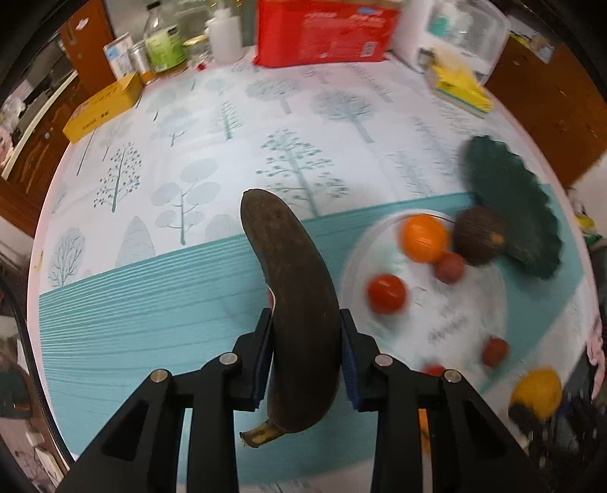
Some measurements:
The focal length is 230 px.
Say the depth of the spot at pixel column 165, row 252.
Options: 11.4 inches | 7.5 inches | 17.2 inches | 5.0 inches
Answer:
7.5 inches
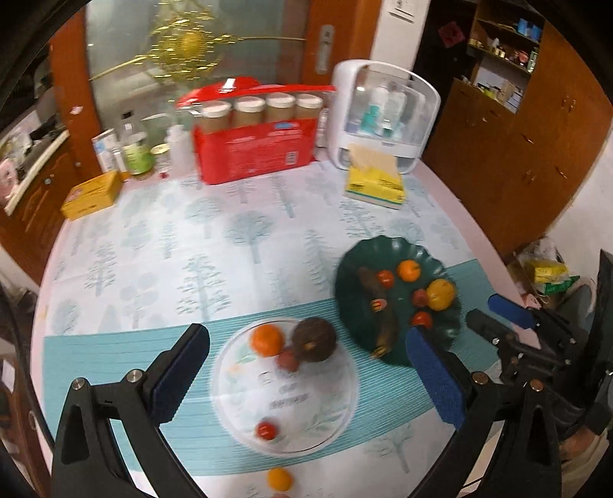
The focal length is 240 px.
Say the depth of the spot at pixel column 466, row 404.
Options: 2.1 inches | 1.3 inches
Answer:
2.1 inches
